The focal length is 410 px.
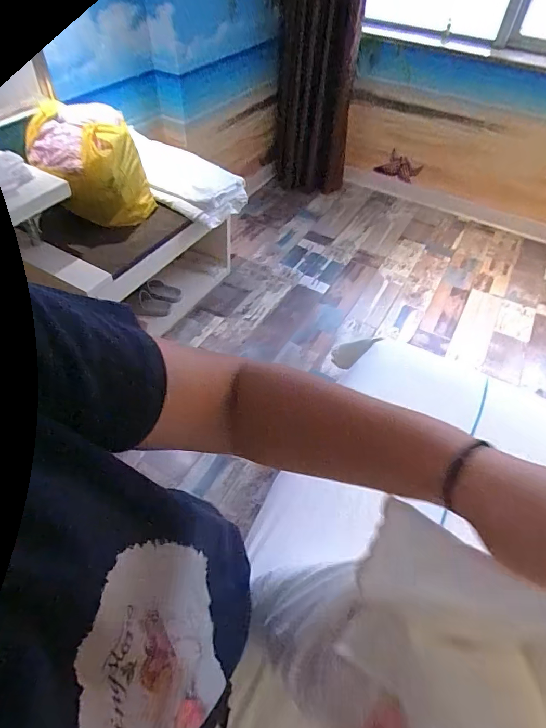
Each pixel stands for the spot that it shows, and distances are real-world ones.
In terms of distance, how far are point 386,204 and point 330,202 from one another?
0.301 m

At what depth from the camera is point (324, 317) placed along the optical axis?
72.03 inches

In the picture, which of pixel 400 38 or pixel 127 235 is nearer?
pixel 127 235

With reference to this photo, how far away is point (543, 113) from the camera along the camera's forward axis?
1996 mm

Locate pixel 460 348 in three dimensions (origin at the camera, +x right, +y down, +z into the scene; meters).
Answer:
(0.807, -0.068, 1.777)

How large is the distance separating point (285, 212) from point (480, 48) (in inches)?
41.67

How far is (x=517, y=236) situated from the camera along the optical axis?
2.242 metres

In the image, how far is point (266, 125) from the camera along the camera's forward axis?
1984 millimetres

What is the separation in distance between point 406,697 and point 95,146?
4.232ft

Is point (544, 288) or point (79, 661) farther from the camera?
point (544, 288)

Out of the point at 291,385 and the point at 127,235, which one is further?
the point at 127,235

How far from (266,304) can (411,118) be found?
120.1 centimetres

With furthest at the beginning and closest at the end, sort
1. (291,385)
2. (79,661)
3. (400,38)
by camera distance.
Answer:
(400,38) > (291,385) > (79,661)

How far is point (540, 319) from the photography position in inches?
75.82

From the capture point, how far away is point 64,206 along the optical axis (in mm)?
1234

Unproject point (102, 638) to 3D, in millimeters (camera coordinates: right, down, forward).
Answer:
(-100, 160, 241)

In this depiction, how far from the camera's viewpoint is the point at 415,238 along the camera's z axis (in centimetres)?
213.3

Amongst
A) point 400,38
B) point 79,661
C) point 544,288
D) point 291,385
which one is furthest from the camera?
point 544,288

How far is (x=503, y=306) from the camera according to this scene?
195.9 centimetres

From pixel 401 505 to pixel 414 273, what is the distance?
6.283 ft

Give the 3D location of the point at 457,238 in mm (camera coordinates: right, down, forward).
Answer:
(981, -668, 2203)

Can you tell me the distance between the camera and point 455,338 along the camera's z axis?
1812 mm

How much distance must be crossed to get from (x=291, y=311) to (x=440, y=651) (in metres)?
1.599
